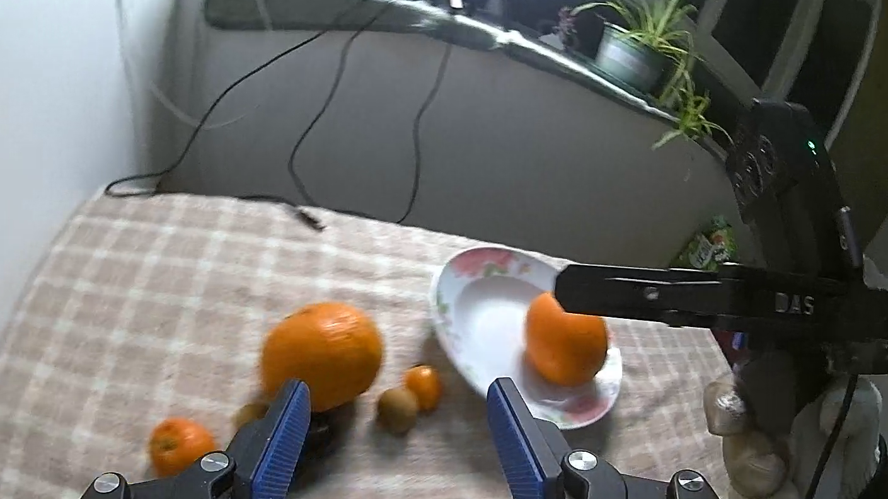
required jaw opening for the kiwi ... 0.026 m
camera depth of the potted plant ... 0.522 m
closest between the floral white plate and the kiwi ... the kiwi
